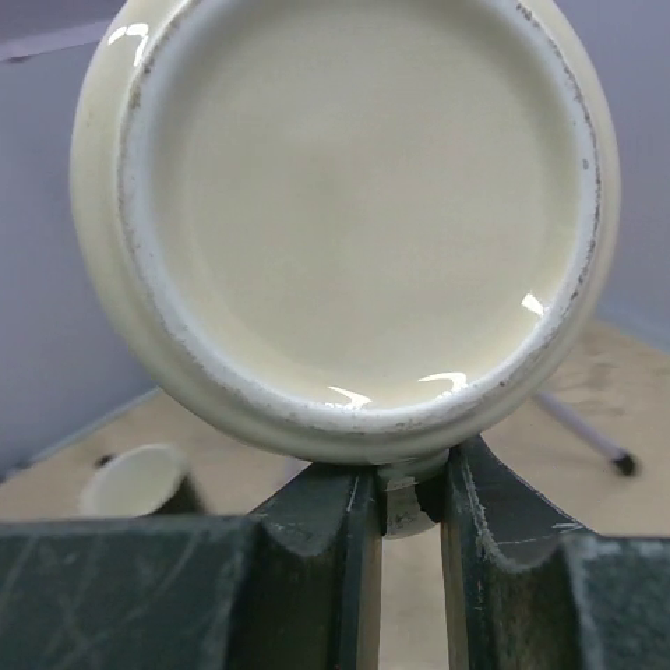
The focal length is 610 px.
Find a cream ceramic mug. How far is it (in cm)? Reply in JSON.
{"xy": [348, 187], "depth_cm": 8.7}
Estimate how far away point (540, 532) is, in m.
0.074
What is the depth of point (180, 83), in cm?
7.9
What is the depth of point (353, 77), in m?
0.085
